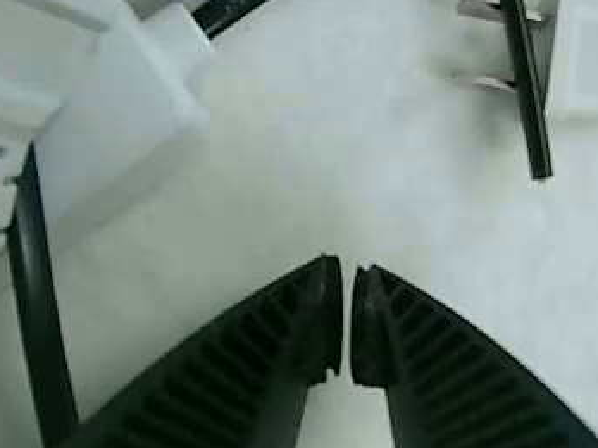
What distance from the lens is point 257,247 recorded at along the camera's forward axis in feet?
0.44

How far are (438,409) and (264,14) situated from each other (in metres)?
0.08

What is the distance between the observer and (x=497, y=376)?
0.326 feet

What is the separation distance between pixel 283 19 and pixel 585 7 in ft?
0.17

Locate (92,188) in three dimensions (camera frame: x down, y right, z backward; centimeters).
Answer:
(-0.5, -2.9, -11.6)

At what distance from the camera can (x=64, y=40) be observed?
107 millimetres

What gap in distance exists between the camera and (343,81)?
135 millimetres

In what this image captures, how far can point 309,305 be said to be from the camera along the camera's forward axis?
115 millimetres

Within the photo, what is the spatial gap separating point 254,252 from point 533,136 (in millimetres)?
50

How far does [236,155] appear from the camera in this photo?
13.5 cm

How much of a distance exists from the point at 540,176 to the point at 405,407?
0.04m

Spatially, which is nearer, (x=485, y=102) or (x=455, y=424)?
(x=455, y=424)

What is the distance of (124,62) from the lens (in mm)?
117

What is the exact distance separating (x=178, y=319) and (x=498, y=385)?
58 mm

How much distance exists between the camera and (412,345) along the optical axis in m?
0.11

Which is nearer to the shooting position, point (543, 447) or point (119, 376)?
point (543, 447)

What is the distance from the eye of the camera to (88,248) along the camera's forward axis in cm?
13.6

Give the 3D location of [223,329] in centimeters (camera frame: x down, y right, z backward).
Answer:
(1.5, -1.0, -11.1)

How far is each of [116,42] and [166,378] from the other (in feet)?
0.16

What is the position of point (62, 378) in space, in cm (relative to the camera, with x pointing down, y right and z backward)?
(2.1, -3.2, -11.2)

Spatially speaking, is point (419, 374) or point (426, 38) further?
point (426, 38)
